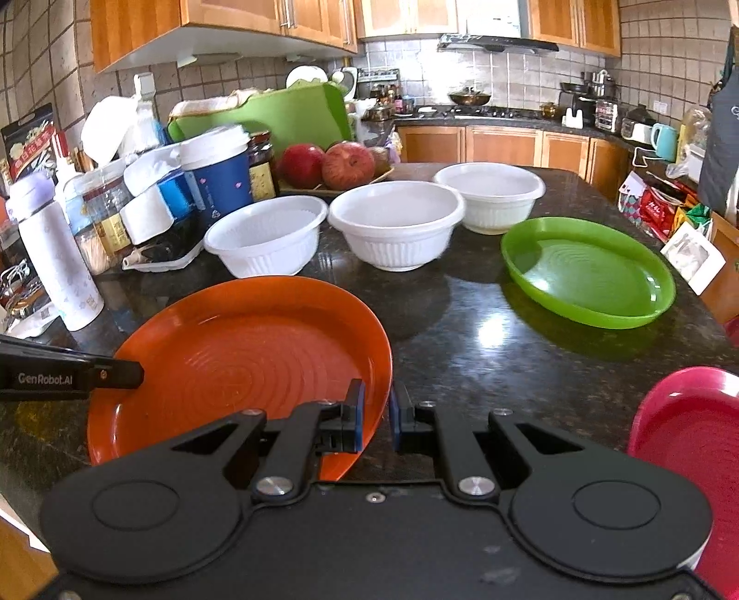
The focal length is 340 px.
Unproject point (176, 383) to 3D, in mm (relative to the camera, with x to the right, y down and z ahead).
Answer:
(-122, 48, 177)

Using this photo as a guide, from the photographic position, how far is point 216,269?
369 mm

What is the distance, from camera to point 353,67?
2.246 m

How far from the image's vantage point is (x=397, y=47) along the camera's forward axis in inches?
92.60

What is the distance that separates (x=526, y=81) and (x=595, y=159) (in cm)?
93.1

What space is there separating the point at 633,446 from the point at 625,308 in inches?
6.38

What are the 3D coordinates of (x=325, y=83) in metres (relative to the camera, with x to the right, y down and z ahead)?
(-0.098, -0.403, 0.535)

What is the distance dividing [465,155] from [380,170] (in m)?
2.081

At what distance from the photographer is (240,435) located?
7.3cm

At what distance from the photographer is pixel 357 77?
93.65 inches

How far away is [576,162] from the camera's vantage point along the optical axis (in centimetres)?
219.4

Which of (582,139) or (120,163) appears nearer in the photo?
(120,163)

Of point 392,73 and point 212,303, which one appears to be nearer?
point 212,303

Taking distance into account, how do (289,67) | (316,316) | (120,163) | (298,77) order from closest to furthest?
1. (316,316)
2. (120,163)
3. (298,77)
4. (289,67)

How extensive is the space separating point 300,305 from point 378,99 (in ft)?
8.810

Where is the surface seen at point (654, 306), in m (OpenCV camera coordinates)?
(0.258, 0.003, 0.248)

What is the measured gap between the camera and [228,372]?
18.4cm

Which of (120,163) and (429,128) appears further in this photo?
(429,128)

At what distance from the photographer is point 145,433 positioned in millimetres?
148

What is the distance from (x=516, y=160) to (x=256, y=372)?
263.4 centimetres

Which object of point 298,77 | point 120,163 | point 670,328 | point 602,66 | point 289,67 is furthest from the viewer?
point 602,66

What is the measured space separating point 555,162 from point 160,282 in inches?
105.91

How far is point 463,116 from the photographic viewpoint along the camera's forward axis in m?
2.211
